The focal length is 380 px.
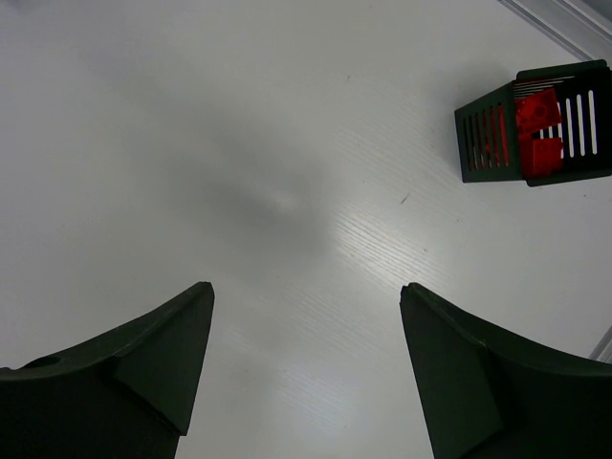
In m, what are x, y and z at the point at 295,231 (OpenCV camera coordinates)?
(-0.019, -0.002, 0.388)

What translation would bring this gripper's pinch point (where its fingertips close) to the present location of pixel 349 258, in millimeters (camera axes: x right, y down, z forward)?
(41, 4, 244)

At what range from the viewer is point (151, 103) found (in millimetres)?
370

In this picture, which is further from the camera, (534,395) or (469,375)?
(469,375)

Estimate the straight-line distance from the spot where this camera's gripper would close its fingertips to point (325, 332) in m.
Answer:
0.266

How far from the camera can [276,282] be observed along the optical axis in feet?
1.291

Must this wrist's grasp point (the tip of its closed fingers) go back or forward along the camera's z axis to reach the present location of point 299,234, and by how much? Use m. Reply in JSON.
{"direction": "forward", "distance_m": 0.240}

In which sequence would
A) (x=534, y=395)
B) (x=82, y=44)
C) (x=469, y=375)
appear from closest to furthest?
(x=534, y=395), (x=469, y=375), (x=82, y=44)

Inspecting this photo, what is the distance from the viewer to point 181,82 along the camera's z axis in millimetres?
369

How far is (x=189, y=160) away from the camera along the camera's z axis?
377 millimetres

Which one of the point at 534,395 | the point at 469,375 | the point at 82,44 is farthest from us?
the point at 82,44

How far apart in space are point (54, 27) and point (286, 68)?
8.95 inches

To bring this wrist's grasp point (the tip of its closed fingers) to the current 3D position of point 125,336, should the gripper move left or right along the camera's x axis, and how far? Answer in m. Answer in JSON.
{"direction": "left", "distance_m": 0.042}

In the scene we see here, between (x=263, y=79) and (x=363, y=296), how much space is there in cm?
24.3

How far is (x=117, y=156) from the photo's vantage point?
1.230 feet

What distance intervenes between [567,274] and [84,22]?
556 millimetres

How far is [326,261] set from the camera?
1.288 ft

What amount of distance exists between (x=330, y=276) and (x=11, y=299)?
0.333m

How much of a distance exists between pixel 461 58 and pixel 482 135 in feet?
0.326

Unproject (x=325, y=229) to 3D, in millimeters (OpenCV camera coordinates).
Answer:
(13, -5, 389)

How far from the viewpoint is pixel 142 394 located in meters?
0.085

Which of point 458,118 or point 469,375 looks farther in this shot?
point 458,118

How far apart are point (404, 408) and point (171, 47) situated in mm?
448

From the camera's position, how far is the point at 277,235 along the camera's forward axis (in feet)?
1.273

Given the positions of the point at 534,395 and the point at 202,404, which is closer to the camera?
the point at 534,395

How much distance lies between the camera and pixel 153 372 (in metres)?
0.091

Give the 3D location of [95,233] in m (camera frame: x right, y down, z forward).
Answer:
(-0.223, 0.000, 0.383)
